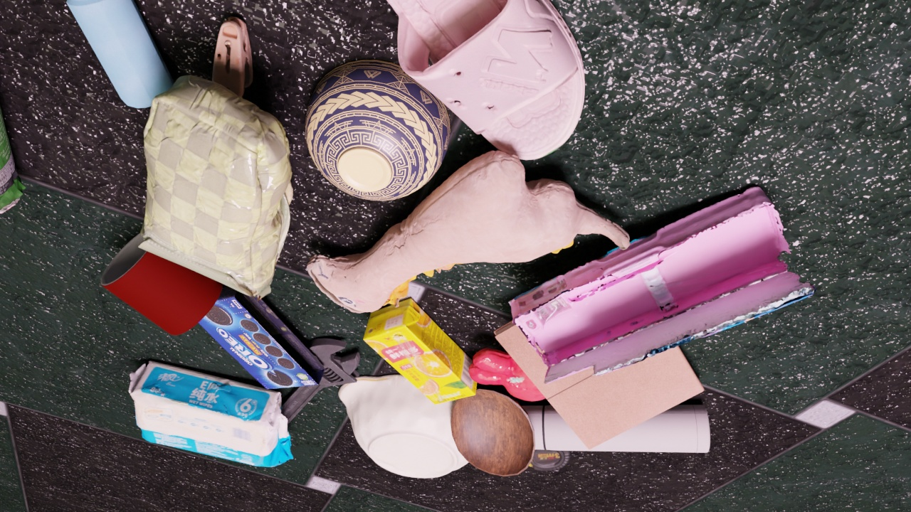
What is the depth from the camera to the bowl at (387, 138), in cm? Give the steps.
Opposite edges: (305, 130), (451, 129)
Physical size across the line of sight ≈ 11.1 cm
Apparent size = sqrt((451 - 305)^2 + (130 - 129)^2) = 146 px
Focal length ≈ 650 px
Distance = focal length * physical size / apparent size = 650 * 11.1 / 146 = 49.4 cm
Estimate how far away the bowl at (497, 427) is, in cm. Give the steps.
Opposite edges: (493, 390), (493, 475)
Physical size across the line of sight ≈ 9.6 cm
Apparent size = 475 - 390 = 85 px
Distance = focal length * physical size / apparent size = 650 * 9.6 / 85 = 73.4 cm
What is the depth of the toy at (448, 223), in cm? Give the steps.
Opposite edges: (306, 272), (580, 202)
Physical size across the line of sight ≈ 25.2 cm
Apparent size = sqrt((580 - 306)^2 + (272 - 202)^2) = 283 px
Distance = focal length * physical size / apparent size = 650 * 25.2 / 283 = 57.9 cm
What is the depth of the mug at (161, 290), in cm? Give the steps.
Opposite edges: (115, 256), (206, 315)
Physical size across the line of sight ≈ 10.6 cm
Apparent size = sqrt((206 - 115)^2 + (315 - 256)^2) = 108 px
Distance = focal length * physical size / apparent size = 650 * 10.6 / 108 = 63.8 cm
